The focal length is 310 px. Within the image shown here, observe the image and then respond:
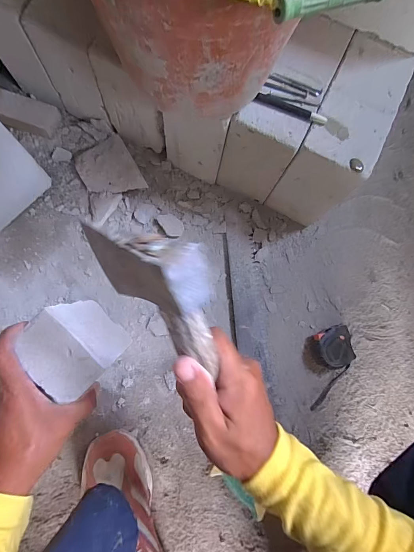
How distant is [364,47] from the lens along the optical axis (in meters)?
0.44

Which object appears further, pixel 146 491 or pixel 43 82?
pixel 43 82

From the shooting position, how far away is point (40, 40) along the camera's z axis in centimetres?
43.6

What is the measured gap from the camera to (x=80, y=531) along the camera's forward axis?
299mm

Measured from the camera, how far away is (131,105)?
0.48m

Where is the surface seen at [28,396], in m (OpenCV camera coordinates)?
(-0.183, 0.124, 0.316)

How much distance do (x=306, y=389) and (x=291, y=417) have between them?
57 mm

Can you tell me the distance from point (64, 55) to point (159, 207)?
260 millimetres

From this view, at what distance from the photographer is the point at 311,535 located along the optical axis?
0.24 meters

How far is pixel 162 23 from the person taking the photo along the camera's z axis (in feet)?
0.81

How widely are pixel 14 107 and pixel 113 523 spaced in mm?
671

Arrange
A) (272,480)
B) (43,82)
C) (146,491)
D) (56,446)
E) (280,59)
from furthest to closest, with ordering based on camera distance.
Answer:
(43,82)
(146,491)
(280,59)
(56,446)
(272,480)

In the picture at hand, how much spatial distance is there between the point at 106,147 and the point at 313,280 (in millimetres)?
464

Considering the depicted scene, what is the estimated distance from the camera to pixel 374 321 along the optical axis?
0.59 metres

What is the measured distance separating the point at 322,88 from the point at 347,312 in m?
0.38

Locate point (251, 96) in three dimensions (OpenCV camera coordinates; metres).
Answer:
(0.058, -0.234, 0.400)

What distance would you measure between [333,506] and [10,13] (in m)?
0.67

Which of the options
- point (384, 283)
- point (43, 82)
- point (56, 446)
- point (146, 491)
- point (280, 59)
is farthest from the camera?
point (384, 283)

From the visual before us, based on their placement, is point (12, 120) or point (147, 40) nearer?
point (147, 40)

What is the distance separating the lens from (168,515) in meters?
0.52

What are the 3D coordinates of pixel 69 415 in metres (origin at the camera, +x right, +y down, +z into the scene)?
(-0.149, 0.151, 0.335)

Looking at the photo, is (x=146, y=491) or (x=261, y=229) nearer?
(x=146, y=491)

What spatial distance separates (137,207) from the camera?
57.6 centimetres
